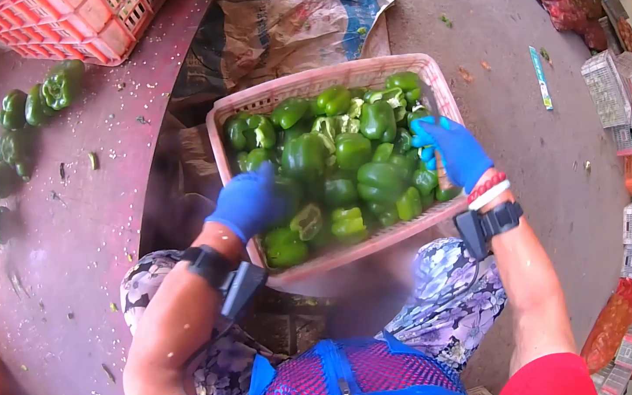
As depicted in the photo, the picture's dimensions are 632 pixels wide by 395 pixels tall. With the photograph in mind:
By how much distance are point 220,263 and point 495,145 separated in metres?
1.03

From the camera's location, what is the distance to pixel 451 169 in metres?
0.35

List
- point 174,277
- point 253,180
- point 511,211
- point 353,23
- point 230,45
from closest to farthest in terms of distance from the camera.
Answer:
1. point 174,277
2. point 511,211
3. point 253,180
4. point 230,45
5. point 353,23

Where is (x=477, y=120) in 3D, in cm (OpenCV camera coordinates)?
(61.2, -29.3, 85.7)

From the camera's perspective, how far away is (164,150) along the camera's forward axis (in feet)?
1.96

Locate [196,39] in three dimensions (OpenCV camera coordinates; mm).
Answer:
(-367, -487, 663)

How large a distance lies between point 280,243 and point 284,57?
22.55 inches

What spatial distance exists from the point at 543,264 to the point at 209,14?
1.00 metres

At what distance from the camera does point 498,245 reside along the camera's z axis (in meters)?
0.29

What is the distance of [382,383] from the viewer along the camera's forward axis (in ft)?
0.68

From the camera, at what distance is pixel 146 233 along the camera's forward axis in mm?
678

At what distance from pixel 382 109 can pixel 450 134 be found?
212mm

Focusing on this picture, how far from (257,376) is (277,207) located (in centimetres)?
30.3

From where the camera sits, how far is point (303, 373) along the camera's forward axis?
9.50 inches

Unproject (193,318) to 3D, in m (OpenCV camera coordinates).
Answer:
(-0.125, 0.123, 0.235)

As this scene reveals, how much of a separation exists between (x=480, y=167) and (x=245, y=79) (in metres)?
0.66

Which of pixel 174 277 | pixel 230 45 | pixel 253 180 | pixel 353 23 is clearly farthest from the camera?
pixel 353 23

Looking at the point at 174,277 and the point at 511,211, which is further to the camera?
the point at 511,211

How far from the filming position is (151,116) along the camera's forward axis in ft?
1.17

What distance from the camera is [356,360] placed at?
25.9 cm

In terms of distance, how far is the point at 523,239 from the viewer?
26.1cm

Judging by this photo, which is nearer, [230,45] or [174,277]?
[174,277]
